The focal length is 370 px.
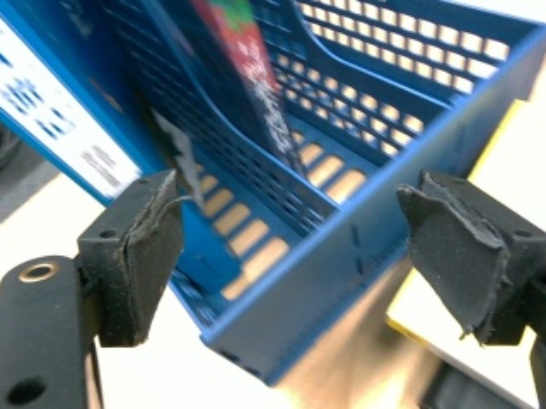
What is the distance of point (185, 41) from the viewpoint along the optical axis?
0.188m

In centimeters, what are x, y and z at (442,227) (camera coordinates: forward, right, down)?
(8.9, 4.1, 0.6)

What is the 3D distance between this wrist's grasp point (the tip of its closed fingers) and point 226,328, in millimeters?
75

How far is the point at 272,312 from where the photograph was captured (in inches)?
6.78

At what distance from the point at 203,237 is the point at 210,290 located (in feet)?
0.175

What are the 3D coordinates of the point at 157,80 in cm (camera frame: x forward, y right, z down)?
(29.6, -9.2, -9.9)

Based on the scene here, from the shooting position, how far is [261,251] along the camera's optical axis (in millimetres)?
277

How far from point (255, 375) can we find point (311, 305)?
0.051m

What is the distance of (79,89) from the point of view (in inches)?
5.17

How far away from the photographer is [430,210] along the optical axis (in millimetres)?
93

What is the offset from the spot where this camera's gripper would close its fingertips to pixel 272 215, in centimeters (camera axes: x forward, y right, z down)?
(18.1, -0.5, 1.3)

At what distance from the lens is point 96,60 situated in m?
0.229

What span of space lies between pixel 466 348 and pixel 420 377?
0.055 metres

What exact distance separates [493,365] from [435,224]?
0.104m

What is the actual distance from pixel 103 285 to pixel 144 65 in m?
0.264

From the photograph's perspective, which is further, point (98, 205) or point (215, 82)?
point (98, 205)

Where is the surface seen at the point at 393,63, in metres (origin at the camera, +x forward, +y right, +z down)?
(0.318, 0.103, -0.121)

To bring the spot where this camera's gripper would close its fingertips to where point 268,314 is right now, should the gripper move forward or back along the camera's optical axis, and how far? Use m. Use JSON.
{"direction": "forward", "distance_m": 0.063}

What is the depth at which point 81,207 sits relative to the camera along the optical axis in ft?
1.167

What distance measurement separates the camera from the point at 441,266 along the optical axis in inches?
3.59

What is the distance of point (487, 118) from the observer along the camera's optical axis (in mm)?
214

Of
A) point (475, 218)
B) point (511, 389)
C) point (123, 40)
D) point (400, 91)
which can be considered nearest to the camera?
point (475, 218)

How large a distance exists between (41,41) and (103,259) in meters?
0.088

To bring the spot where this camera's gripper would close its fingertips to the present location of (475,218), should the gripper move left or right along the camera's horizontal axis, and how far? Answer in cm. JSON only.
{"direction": "right", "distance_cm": 3.9}

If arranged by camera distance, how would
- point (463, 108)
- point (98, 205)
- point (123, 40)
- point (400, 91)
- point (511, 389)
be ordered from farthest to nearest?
1. point (98, 205)
2. point (123, 40)
3. point (400, 91)
4. point (463, 108)
5. point (511, 389)

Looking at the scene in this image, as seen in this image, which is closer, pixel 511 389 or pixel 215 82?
pixel 511 389

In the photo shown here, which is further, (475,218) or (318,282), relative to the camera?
(318,282)
